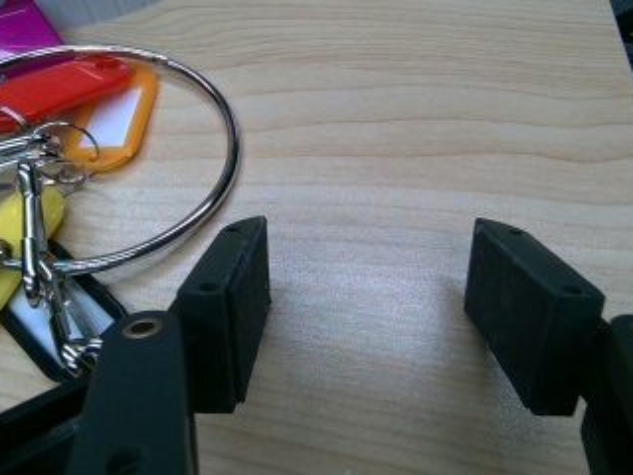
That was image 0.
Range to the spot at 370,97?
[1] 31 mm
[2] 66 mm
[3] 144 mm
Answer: 3
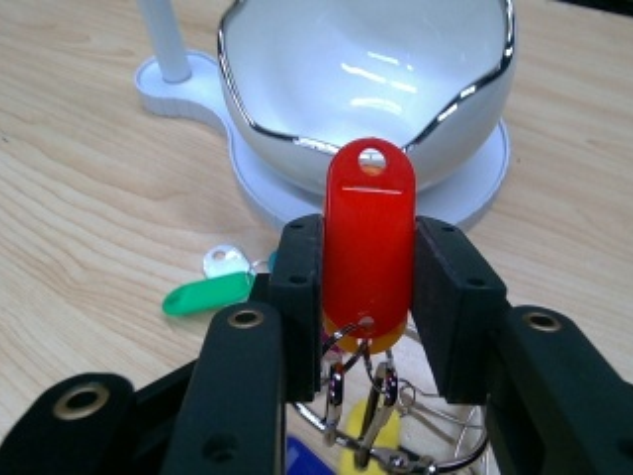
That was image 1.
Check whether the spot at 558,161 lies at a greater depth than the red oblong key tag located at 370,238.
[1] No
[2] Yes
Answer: 2
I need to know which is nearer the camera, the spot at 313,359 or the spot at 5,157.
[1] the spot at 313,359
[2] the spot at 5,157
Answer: 1
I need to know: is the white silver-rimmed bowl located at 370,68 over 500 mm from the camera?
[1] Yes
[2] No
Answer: 2
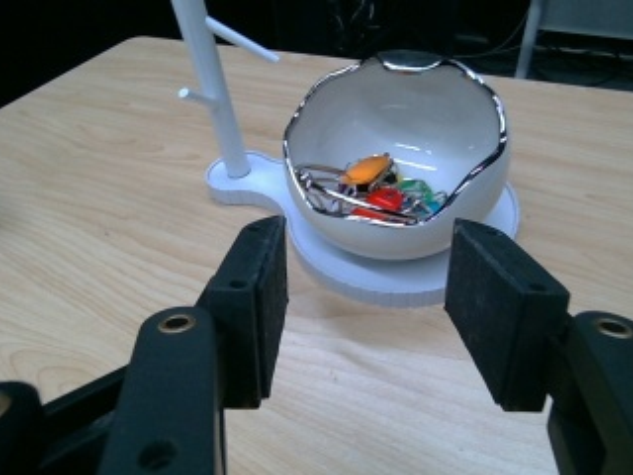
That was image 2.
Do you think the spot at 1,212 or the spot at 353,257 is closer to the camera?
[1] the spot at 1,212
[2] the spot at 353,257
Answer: 2
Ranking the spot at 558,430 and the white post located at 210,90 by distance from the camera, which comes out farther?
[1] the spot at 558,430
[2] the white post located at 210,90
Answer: 2
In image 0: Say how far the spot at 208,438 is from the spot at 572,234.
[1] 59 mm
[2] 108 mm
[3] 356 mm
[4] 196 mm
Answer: 2
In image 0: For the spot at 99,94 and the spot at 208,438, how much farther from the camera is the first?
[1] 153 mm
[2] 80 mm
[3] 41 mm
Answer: 3
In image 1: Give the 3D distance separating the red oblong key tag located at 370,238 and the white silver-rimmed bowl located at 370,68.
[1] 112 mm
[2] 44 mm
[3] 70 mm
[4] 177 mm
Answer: 4
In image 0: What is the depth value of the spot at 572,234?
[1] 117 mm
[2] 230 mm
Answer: 1
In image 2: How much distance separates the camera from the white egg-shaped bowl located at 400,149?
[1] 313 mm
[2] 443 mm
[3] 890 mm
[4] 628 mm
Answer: 1
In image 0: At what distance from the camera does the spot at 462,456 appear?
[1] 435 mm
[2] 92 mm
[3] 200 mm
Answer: 2
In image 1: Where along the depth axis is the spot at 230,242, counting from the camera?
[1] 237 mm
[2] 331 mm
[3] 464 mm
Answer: 1
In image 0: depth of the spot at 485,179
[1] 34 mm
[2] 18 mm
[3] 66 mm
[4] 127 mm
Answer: 4
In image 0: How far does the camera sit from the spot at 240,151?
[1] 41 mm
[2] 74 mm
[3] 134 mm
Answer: 3
